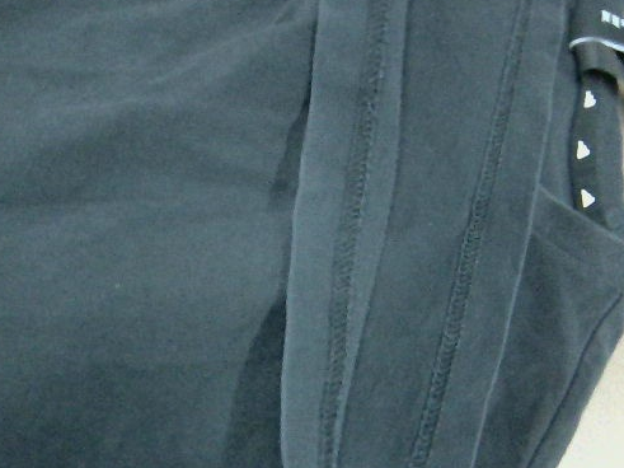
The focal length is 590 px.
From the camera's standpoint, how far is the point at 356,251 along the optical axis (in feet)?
0.62

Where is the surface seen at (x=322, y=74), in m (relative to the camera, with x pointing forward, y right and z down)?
(0.196, 0.003, -0.052)

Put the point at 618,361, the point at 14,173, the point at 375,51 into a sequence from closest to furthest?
the point at 14,173
the point at 375,51
the point at 618,361

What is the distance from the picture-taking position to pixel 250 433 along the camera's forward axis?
16.7 cm

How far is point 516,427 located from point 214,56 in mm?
158

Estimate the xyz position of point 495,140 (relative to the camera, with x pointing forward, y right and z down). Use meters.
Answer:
(0.214, 0.065, -0.033)

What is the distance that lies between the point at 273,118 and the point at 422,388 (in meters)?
0.10

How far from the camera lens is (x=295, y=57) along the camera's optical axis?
19.3cm

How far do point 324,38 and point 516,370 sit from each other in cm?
13.0

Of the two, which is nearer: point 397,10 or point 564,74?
point 397,10

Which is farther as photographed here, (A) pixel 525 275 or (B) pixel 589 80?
(B) pixel 589 80

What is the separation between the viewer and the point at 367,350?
0.608ft

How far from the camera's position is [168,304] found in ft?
0.54

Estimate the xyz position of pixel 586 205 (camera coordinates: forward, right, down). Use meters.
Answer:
(0.227, 0.104, -0.011)

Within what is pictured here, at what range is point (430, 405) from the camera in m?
0.19

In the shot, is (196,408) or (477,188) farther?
(477,188)

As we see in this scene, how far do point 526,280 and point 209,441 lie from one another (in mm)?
123

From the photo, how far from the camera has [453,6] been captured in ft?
0.71

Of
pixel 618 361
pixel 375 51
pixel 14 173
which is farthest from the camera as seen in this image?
pixel 618 361

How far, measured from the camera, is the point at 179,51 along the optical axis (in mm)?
180

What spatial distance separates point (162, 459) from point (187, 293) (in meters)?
0.05

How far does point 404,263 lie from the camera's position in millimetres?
194

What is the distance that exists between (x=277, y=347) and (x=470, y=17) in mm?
139
